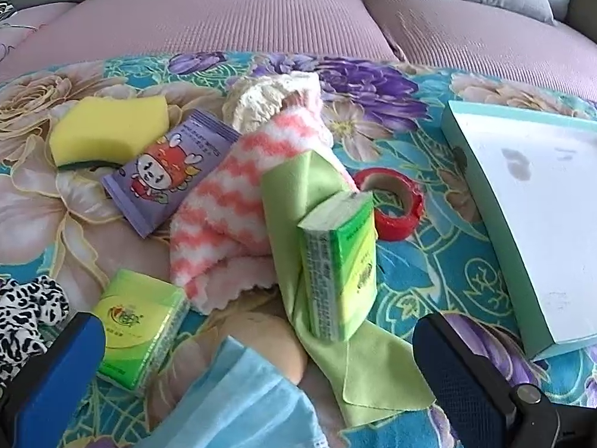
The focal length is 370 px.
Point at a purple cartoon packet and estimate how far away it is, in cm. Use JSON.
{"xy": [150, 187], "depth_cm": 24.5}
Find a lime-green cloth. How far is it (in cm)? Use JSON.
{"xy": [375, 378], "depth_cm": 16.7}
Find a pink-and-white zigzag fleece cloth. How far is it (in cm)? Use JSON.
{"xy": [220, 252], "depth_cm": 20.6}
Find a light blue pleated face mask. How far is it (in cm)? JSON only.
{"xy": [243, 435], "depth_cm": 12.8}
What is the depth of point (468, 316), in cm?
19.0
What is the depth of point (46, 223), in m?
0.249
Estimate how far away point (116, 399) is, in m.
0.168
